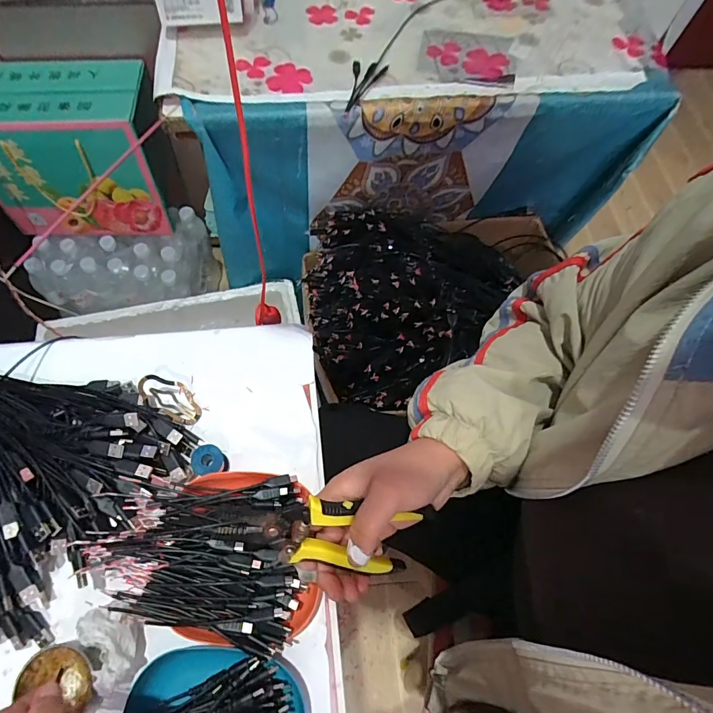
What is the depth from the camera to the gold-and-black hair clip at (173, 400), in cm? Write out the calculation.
Edges: (139, 380), (201, 415)
Physical span across the view ≈ 7.3 cm
Span in pixels = √((201 - 139)² + (415 - 380)²) = 71 px
Focal length ≈ 410 px
Distance = focal length × physical span / span in pixels = 410 × 7.3 / 71 = 42.2 cm
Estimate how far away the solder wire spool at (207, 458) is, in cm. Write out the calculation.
Edges: (190, 460), (228, 460)
Physical span across the view ≈ 3.7 cm
Span in pixels = 228 - 190 = 38 px
Distance = focal length × physical span / span in pixels = 410 × 3.7 / 38 = 39.9 cm
